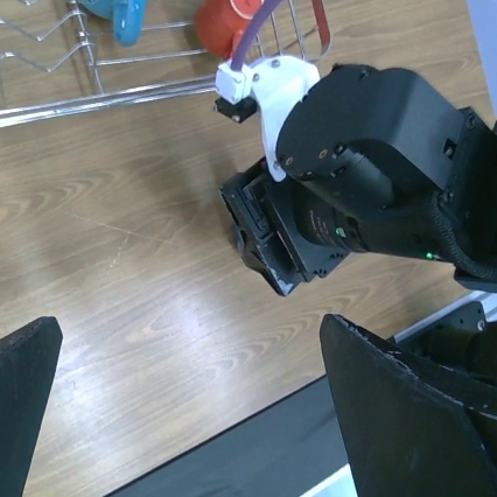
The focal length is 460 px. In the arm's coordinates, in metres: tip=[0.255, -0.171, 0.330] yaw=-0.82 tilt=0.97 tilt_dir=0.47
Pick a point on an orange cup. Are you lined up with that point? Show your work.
Orange cup: at (228, 9)
Spot straight below the gripper: (70, 297)
Offset right in the image ≈ 0.136 m
Offset up in the image ≈ 0.276 m
Image right, in the arm's axes = (cos(yaw), sin(yaw)) = (cos(-0.82), sin(-0.82)) = (0.682, -0.731)
Image up, in the arm's axes = (-sin(yaw), cos(yaw)) = (0.731, 0.682)
Move = offset right × image right + offset up × image up = 0.136 × (0.682, -0.731) + 0.276 × (0.731, 0.682) = (0.295, 0.089) m
Target = tip + move = (0.255, -0.171) + (0.295, 0.089) = (0.550, -0.082) m
Length of the move = √(0.295² + 0.089²) = 0.308 m
Lined up (within 0.02 m)? 0.308 ≥ 0.02, so no
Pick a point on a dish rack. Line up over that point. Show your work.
Dish rack: at (28, 56)
Spot straight below the gripper: (70, 297)
Offset right in the image ≈ -0.042 m
Offset up in the image ≈ 0.233 m
Image right, in the arm's axes = (cos(yaw), sin(yaw)) = (cos(-0.82), sin(-0.82)) = (0.682, -0.731)
Image up, in the arm's axes = (-sin(yaw), cos(yaw)) = (0.731, 0.682)
Move = offset right × image right + offset up × image up = -0.042 × (0.682, -0.731) + 0.233 × (0.731, 0.682) = (0.142, 0.190) m
Target = tip + move = (0.255, -0.171) + (0.142, 0.190) = (0.397, 0.019) m
Length of the move = √(0.142² + 0.190²) = 0.237 m
Lined up already (within 0.02 m)? 0.237 ≥ 0.02, so no
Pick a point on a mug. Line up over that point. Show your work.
Mug: at (121, 4)
Spot straight below the gripper: (70, 297)
Offset right in the image ≈ 0.033 m
Offset up in the image ≈ 0.258 m
Image right, in the arm's axes = (cos(yaw), sin(yaw)) = (cos(-0.82), sin(-0.82)) = (0.682, -0.731)
Image up, in the arm's axes = (-sin(yaw), cos(yaw)) = (0.731, 0.682)
Move = offset right × image right + offset up × image up = 0.033 × (0.682, -0.731) + 0.258 × (0.731, 0.682) = (0.211, 0.152) m
Target = tip + move = (0.255, -0.171) + (0.211, 0.152) = (0.466, -0.019) m
Length of the move = √(0.211² + 0.152²) = 0.260 m
Lined up already (within 0.02 m)? 0.260 ≥ 0.02, so no
